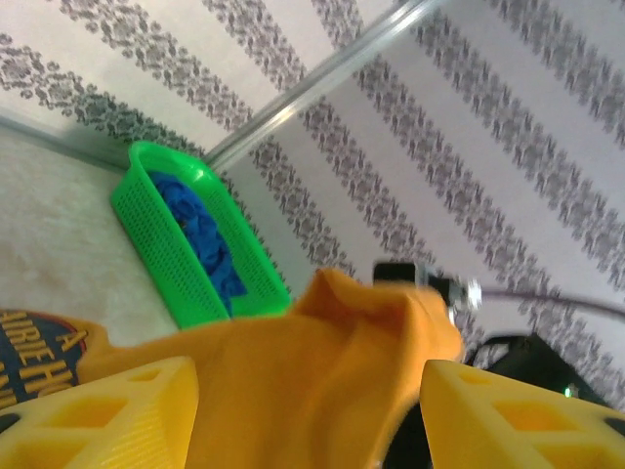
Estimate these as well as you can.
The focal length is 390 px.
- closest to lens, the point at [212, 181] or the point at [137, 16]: the point at [137, 16]
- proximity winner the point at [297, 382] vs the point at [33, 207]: the point at [297, 382]
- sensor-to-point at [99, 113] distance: 0.603 meters
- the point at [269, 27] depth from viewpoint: 0.628 meters
